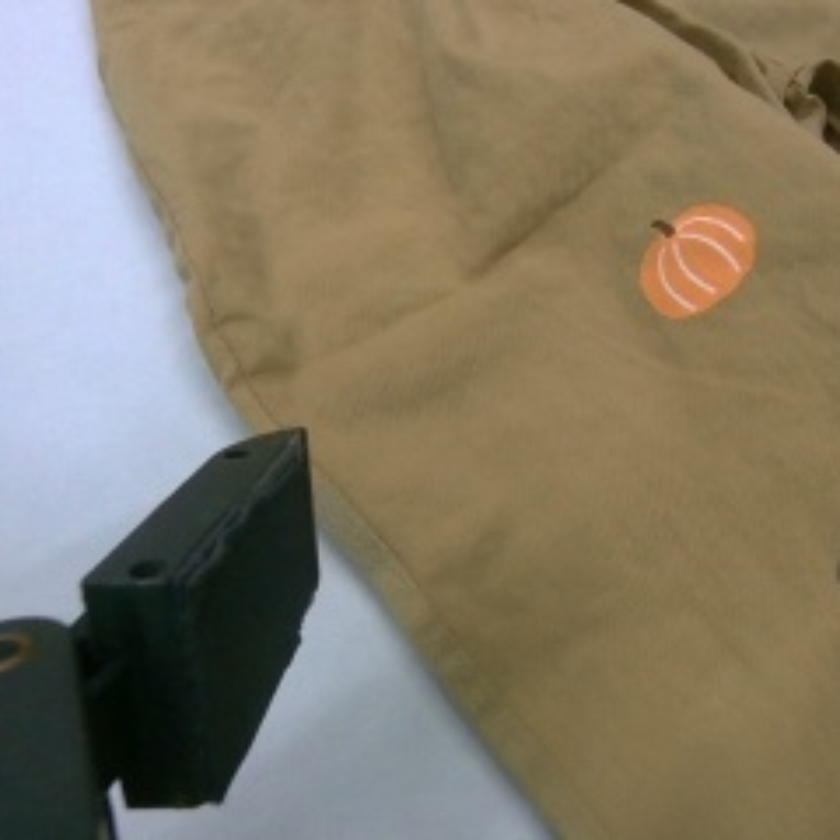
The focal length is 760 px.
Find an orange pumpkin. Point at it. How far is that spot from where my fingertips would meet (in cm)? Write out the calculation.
Where the fingertips would meet: at (586, 471), depth ≈ 11.4 cm
Orange pumpkin: at (698, 260), depth ≈ 18.5 cm
Ahead = object depth - fingertip depth = 18.5 - 11.4 = 7.1 cm
Right of the fingertips ≈ 3.3 cm
Down from the fingertips ≈ -4.7 cm
Distance = √(ahead² + right² + down²) = √(7.1² + 3.3² + (-4.7)²) = 9.1 cm
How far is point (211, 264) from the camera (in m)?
0.187
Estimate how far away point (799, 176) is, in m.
0.183
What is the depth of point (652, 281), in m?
0.187
